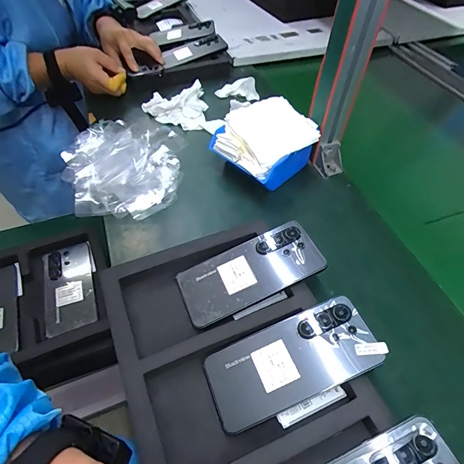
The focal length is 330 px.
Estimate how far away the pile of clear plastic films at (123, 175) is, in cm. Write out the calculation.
Edge pixels: (63, 172), (182, 172)
True span across the line of sight ≈ 19.2 cm
Apparent span = 182 - 63 = 119 px
Distance from the camera = focal length · true span / apparent span = 330 · 19.2 / 119 = 53.2 cm
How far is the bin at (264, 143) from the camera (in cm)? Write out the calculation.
Edge pixels: (230, 111), (305, 164)
True span across the line of sight ≈ 14.8 cm
Apparent span = √((305 - 230)² + (164 - 111)²) = 92 px
Distance from the camera = focal length · true span / apparent span = 330 · 14.8 / 92 = 53.1 cm
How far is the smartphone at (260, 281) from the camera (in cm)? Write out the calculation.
Edge pixels: (185, 304), (315, 243)
True span across the line of sight ≈ 17.1 cm
Apparent span = √((315 - 185)² + (304 - 243)²) = 144 px
Distance from the camera = focal length · true span / apparent span = 330 · 17.1 / 144 = 39.2 cm
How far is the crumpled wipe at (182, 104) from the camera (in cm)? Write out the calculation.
Edge pixels: (141, 106), (224, 123)
True span across the line of sight ≈ 16.5 cm
Apparent span = √((224 - 141)² + (123 - 106)²) = 85 px
Distance from the camera = focal length · true span / apparent span = 330 · 16.5 / 85 = 64.1 cm
